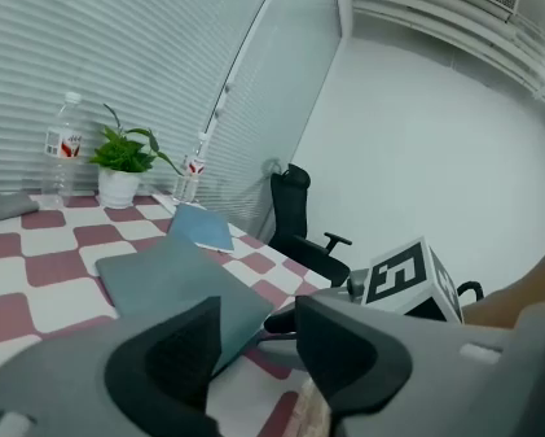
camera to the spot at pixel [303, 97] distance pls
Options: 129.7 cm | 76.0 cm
129.7 cm
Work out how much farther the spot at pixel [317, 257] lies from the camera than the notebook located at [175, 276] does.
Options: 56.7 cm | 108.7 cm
108.7 cm
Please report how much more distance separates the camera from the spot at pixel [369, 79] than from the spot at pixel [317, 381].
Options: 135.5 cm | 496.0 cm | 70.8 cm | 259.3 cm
135.5 cm
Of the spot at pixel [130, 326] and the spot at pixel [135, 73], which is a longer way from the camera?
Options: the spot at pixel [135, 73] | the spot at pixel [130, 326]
the spot at pixel [135, 73]
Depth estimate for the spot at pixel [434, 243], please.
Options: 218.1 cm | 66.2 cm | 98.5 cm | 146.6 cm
146.6 cm
